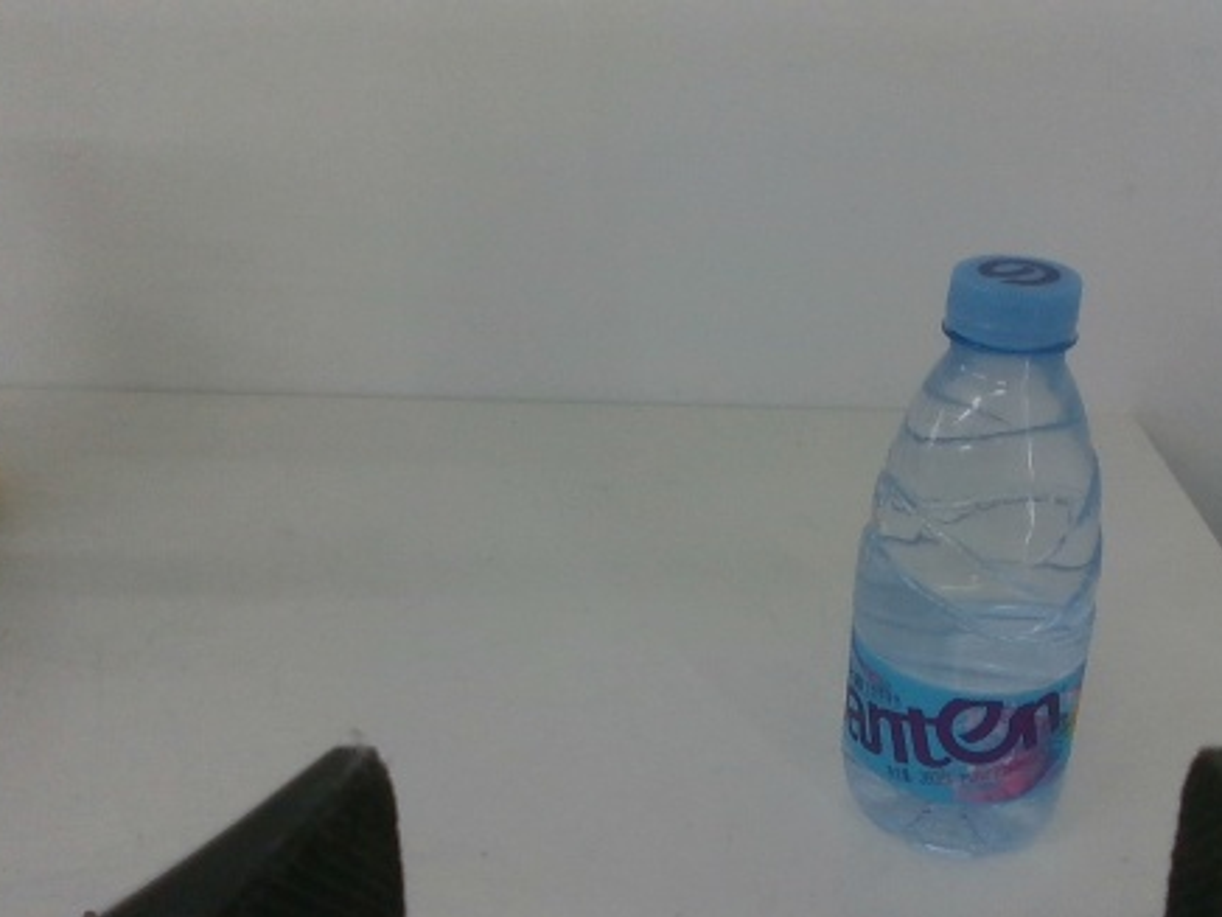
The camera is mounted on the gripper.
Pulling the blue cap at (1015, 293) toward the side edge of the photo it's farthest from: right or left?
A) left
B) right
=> A
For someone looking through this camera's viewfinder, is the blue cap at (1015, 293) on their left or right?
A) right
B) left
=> A
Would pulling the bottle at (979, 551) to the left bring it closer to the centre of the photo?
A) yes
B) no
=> A
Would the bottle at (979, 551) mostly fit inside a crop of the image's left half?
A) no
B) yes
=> A
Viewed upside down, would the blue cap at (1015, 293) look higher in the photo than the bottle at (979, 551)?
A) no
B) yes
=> A
